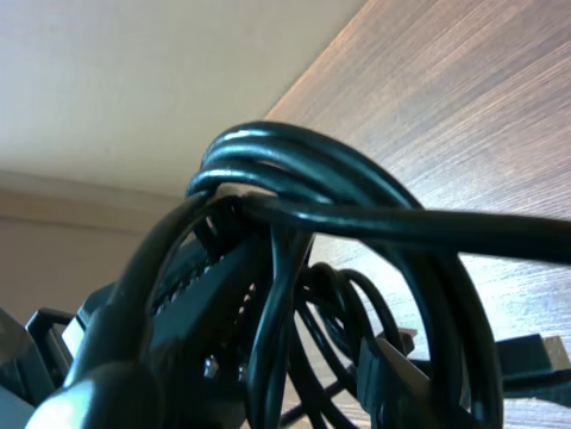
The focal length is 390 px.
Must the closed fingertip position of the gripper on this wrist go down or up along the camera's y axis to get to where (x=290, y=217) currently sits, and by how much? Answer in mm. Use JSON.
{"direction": "up", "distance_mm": 34}

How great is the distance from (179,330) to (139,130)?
0.708 metres

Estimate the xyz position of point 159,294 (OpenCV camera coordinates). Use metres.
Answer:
(-0.045, 0.029, 0.136)

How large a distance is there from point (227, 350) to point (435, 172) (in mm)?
329

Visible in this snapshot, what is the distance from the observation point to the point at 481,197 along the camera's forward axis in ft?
1.154

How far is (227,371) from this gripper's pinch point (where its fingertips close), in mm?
47

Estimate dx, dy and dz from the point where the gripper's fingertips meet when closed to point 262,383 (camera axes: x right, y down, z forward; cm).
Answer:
(-0.4, 1.1, 1.0)

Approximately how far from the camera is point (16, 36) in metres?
0.522

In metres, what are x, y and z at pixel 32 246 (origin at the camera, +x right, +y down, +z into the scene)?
(-0.556, 0.069, 0.831)

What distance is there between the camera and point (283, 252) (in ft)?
0.339

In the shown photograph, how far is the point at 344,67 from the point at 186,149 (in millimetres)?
416

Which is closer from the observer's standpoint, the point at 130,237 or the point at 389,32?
the point at 389,32

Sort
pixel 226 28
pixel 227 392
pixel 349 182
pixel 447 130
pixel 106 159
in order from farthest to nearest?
pixel 106 159 → pixel 226 28 → pixel 447 130 → pixel 227 392 → pixel 349 182

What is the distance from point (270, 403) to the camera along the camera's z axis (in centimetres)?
10.6

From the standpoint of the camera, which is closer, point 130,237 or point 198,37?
point 198,37

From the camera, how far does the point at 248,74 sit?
63.9 cm

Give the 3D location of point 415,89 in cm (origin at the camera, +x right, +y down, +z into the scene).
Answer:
(14.6, -13.9, 43.2)

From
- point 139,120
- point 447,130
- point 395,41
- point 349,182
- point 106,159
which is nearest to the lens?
point 349,182

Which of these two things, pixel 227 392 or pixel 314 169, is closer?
pixel 314 169

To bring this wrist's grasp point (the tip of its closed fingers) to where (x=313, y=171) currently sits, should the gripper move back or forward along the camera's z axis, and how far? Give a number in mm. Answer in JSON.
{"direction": "back", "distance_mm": 17}

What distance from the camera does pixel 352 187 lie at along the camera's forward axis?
0.073 metres

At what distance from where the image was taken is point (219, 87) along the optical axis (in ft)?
2.173

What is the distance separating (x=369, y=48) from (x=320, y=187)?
49.1 centimetres

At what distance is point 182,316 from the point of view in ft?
0.410

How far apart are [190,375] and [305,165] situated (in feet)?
0.265

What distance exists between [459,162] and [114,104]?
22.68 inches

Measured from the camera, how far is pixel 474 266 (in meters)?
0.350
